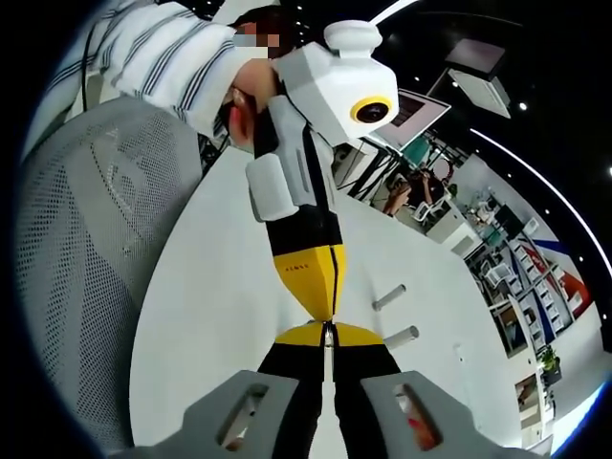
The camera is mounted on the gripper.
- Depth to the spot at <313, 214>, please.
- 10.1 centimeters
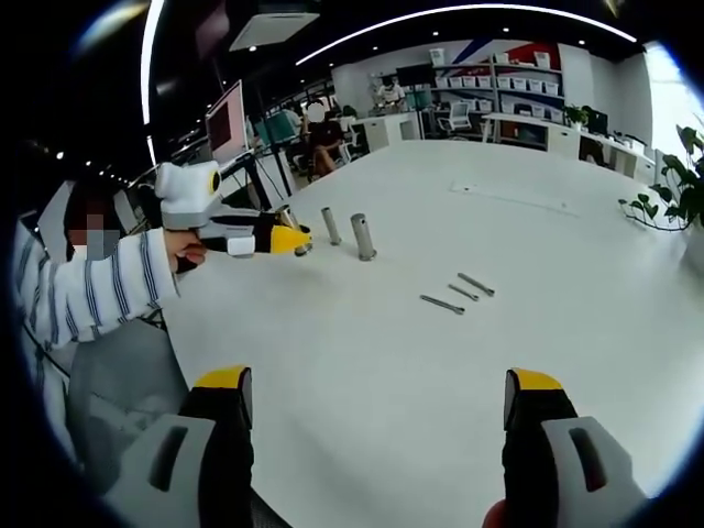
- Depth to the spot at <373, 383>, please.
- 18.9 centimeters
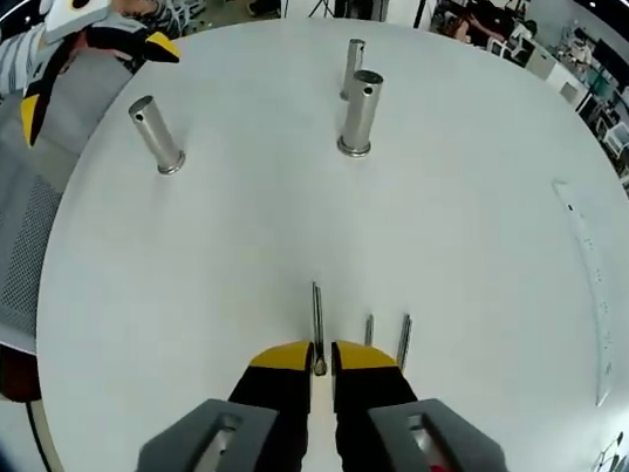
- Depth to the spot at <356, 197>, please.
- 16.6 centimeters
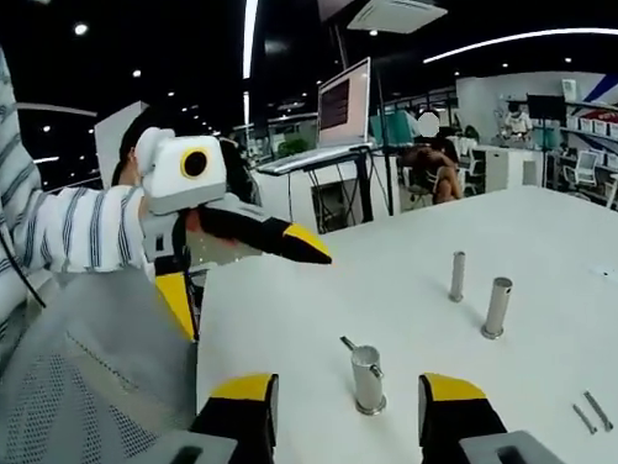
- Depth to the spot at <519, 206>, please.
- 55.3 centimeters
